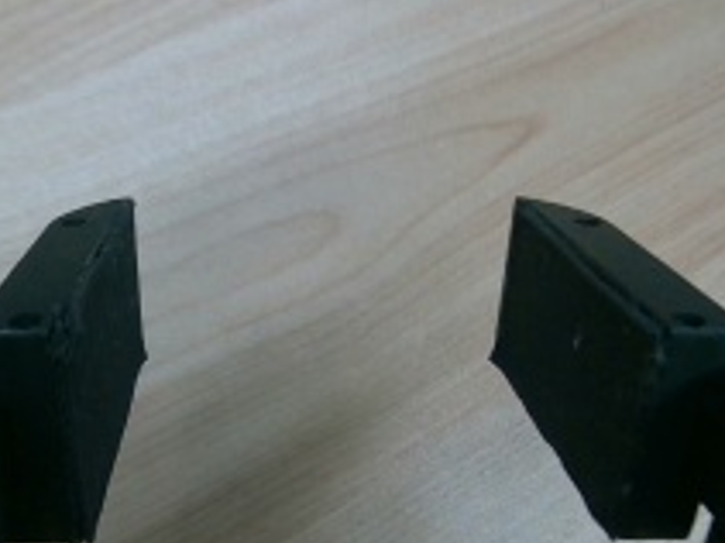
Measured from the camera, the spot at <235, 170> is 138mm away.
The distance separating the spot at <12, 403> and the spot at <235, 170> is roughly 73mm.
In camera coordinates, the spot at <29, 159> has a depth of 128mm.
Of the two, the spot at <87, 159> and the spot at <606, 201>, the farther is the spot at <606, 201>.
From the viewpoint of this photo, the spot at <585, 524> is 131mm away.
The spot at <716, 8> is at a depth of 184mm.
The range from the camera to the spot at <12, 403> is 73mm.
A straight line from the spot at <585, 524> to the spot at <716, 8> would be 125mm long.
